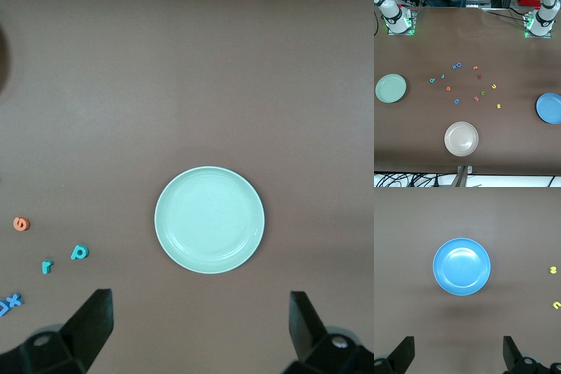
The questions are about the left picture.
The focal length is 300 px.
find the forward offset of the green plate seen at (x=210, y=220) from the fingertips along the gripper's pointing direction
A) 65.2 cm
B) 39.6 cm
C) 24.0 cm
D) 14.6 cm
B
